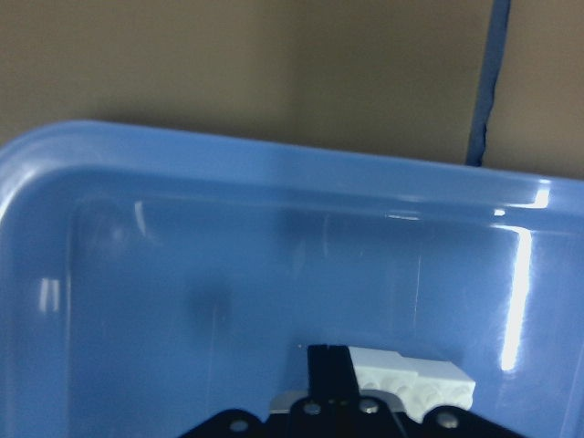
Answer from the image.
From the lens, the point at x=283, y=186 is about 14.2 cm away.
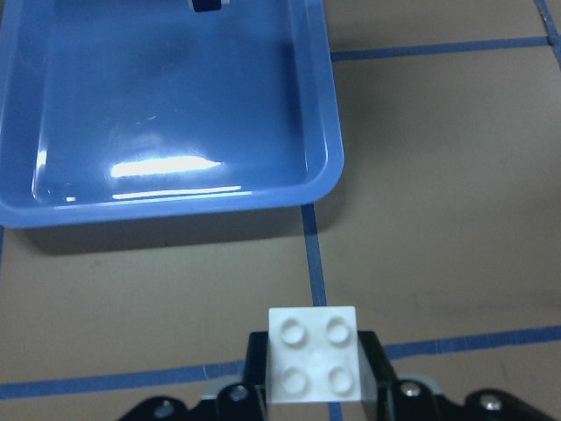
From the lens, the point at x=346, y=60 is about 35.7 cm away.
